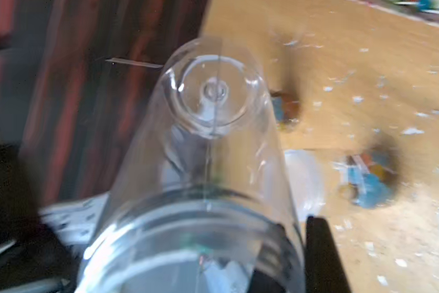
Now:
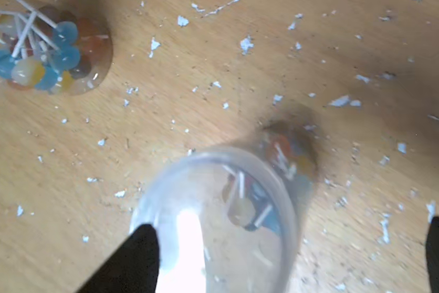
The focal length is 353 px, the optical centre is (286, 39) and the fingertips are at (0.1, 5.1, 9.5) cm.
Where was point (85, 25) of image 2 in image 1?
[288, 97]
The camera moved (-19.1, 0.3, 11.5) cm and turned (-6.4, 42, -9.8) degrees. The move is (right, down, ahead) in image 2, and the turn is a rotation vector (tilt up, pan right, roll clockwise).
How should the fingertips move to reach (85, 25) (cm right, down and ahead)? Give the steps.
Match in image 1: (288, 97)
Lens distortion: small
Corrected for the turn = (288, 97) rotated by (6.4, -42, 9.8) degrees = (-36, 39)
Shift in x = -36 - 85 = -121 px
Pixels from centre = -36 - 286 = -322 px
Depth = (focal length · move right - pixels from centre · move ahead) / shift = (353 · (-19.1) - (-322) · 11.5) / (-121) = (-6742.3 - (-3703)) / (-121) = -3039.3 / (-121) = 25.1 cm
Right of the camera = (x - centre x) · depth / focal length = (85 - 286) · 25.1 / 353 = -14.3 cm
Down from the camera = (y - centre y) · depth / focal length = (25 - 39) · 25.1 / 353 = -1.0 cm
Offset = (right, down, depth) - fingertips = (-14.3, -1.0, 25.1) - (0.1, 5.1, 9.5) = (-14.4, -6.1, 15.6) cm
Between the fingers? no
